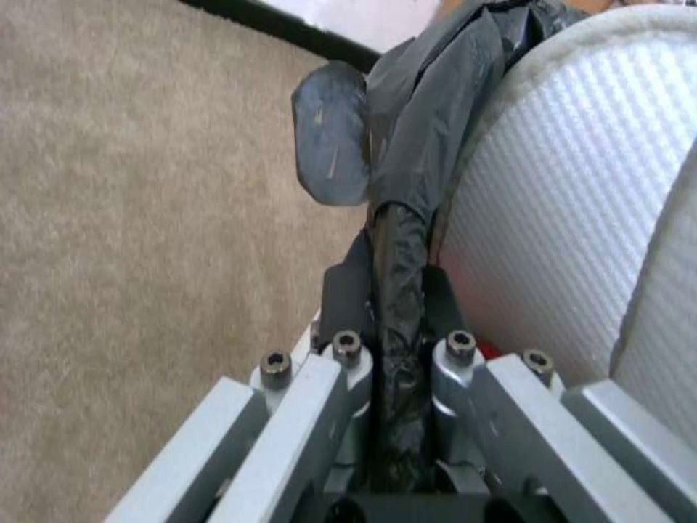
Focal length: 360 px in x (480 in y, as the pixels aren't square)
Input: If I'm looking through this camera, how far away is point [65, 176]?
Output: 19.1 inches
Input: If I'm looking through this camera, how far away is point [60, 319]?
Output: 16.7 inches
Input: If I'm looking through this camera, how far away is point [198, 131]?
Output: 24.1 inches
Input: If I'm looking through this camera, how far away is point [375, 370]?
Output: 3.8 inches
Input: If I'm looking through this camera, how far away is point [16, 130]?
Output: 18.8 inches
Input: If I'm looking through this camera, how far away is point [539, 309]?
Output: 5.7 inches
